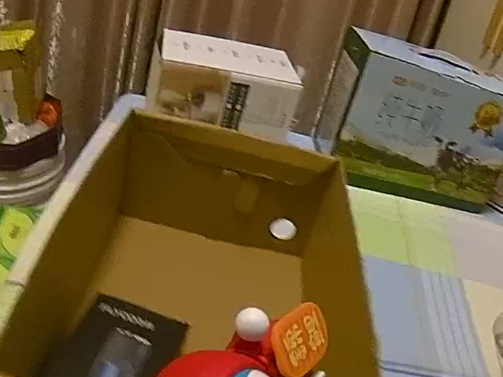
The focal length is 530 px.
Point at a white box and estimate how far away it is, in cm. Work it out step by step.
Location: (225, 81)
Endpoints: (151, 66), (299, 101)
Size in pixels = √((299 − 151)² + (101 − 66)²) = 152 px
Actual size ≈ 19.0 cm
Distance from the camera = focal length × actual size ÷ size in pixels = 530 × 19.0 ÷ 152 = 66.2 cm
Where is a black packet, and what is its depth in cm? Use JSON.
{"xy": [116, 342], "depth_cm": 37.0}
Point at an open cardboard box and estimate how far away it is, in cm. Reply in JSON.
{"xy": [352, 268], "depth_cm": 38.7}
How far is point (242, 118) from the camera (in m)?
0.654
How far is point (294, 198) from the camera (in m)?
0.524
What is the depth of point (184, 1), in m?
1.431
